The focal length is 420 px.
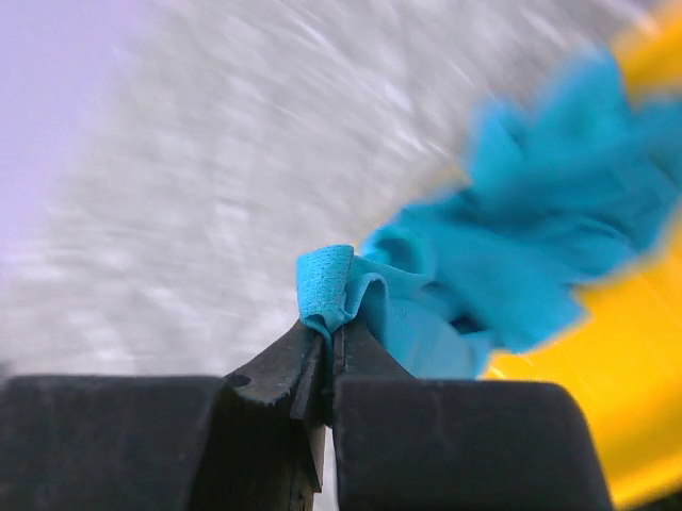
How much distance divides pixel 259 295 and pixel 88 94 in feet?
1.231

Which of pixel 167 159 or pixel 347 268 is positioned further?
pixel 167 159

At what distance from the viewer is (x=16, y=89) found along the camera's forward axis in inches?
19.41

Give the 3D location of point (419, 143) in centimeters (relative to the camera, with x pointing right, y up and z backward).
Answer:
(6.4, 10.2, -38.7)

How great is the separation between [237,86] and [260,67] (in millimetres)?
35

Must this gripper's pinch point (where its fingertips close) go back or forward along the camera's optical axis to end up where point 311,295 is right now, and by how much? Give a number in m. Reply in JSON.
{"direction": "back", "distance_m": 0.028}

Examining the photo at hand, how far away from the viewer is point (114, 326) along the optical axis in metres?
0.540

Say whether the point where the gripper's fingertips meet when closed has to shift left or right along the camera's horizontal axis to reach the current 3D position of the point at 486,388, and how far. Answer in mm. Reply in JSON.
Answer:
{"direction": "right", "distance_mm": 16}

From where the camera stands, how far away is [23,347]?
61.4 cm

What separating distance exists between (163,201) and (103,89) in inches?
7.43

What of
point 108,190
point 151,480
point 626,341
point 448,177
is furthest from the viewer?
point 108,190

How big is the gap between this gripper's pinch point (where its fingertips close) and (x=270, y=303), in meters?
0.311

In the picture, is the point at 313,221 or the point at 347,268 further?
the point at 313,221

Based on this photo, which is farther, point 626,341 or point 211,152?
point 211,152

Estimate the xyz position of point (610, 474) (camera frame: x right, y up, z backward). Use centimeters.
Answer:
(19.8, -16.8, -31.4)

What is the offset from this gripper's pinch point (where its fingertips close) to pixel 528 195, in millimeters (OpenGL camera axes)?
(144, 64, -174)

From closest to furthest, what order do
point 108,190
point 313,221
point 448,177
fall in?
point 448,177
point 313,221
point 108,190

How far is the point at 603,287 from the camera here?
0.327m

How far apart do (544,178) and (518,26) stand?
14.3 centimetres

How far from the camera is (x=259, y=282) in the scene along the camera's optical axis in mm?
454

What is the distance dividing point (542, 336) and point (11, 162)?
661mm

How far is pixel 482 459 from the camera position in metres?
0.030

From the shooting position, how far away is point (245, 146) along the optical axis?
463 millimetres

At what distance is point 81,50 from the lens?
0.510m

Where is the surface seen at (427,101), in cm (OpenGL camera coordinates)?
(7.2, 14.0, -38.5)

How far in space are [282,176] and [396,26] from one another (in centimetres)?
18.4

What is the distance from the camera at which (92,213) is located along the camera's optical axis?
1.830ft
